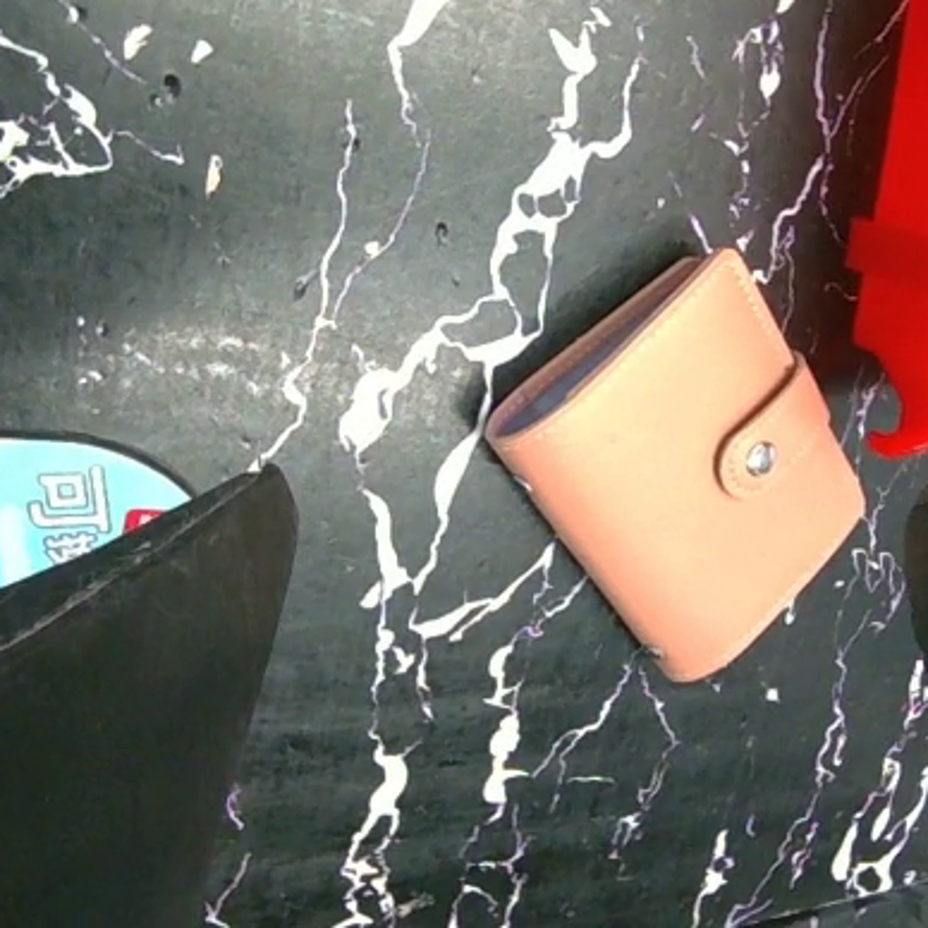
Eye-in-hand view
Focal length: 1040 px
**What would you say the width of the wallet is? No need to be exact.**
That'd be about 8 centimetres.

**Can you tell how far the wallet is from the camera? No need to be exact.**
Roughly 26 centimetres from the viewpoint.

